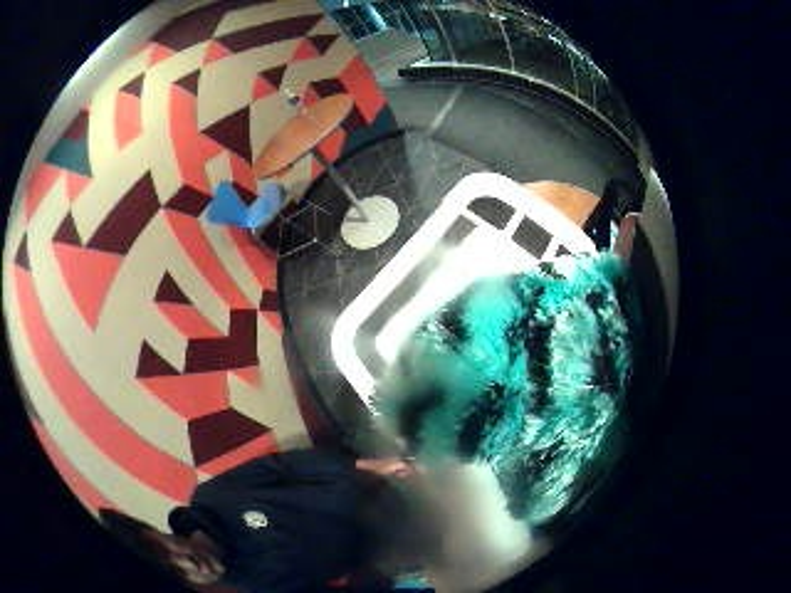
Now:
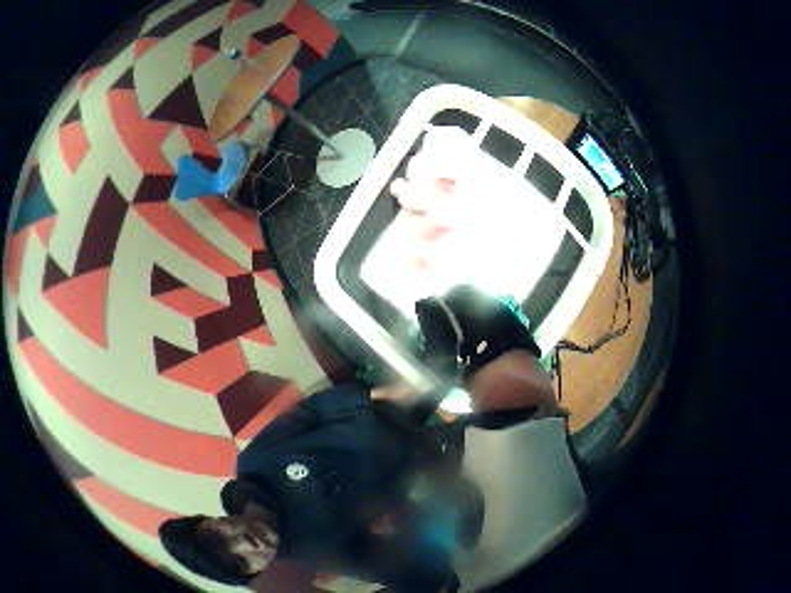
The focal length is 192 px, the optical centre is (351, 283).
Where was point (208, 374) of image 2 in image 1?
[187, 397]
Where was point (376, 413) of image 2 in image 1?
[356, 484]
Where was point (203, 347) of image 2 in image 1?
[189, 368]
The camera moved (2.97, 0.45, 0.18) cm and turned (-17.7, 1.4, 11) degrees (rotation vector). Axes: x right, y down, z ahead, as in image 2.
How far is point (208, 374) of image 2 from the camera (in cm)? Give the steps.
Same point in image 1: (187, 397)
Lens distortion: too large to triangulate
Estimated depth ~ 84.9 cm
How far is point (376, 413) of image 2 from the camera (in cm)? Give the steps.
Same point in image 1: (356, 484)
Lens distortion: too large to triangulate
Estimated depth ~ 46.1 cm
